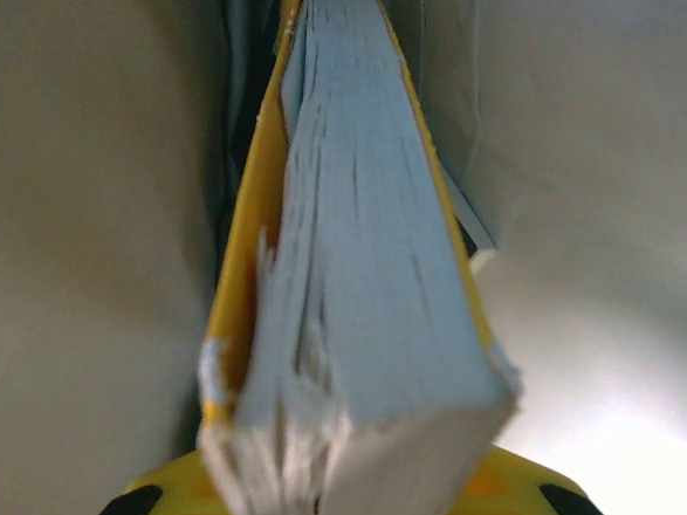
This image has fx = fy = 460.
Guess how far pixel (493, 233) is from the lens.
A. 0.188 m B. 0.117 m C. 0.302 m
A

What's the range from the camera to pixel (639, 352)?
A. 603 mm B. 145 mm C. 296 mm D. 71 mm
B

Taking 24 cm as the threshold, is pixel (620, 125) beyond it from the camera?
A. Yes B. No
B

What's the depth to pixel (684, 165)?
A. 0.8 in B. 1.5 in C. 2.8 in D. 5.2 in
D

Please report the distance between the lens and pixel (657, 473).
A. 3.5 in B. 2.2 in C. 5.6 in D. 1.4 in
C

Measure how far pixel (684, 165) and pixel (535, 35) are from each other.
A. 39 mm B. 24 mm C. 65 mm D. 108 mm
C

